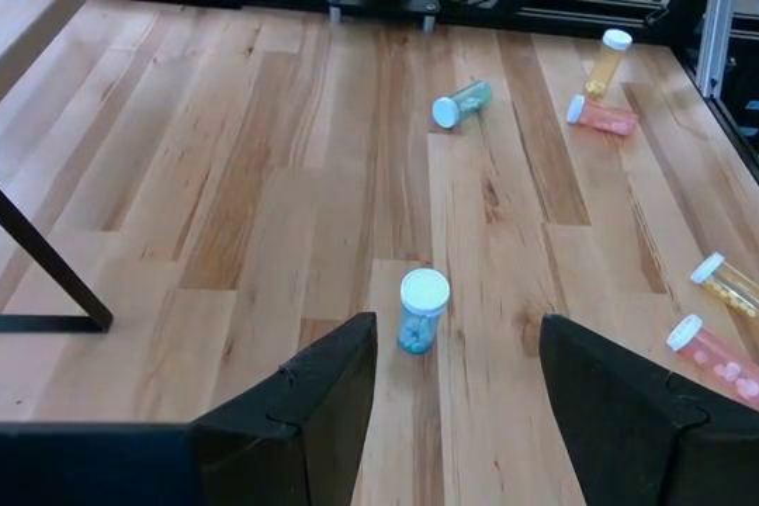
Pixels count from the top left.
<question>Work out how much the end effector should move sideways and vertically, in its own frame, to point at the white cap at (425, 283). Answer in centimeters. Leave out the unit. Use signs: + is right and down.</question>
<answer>(-1.1, 4.1)</answer>
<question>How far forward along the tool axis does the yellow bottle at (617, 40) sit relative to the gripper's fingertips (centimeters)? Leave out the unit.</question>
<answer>38.3</answer>
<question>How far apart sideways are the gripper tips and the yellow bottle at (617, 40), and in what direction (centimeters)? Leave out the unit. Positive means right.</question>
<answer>17.2</answer>
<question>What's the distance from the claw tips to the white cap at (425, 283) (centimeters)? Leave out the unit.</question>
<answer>13.5</answer>
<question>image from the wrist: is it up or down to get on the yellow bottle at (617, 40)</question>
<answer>up</answer>
